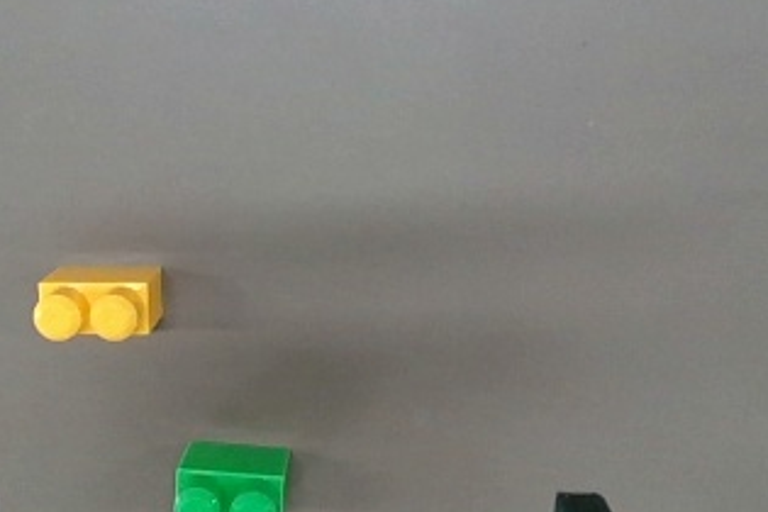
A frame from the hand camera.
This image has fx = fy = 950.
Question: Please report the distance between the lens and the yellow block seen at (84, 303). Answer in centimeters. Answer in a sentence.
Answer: Relative to the camera, the yellow block seen at (84, 303) sits at a depth of 52.2 centimeters.

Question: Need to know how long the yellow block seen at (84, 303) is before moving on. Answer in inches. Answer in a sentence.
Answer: Along its longest axis, the yellow block seen at (84, 303) measures 2.7 inches.

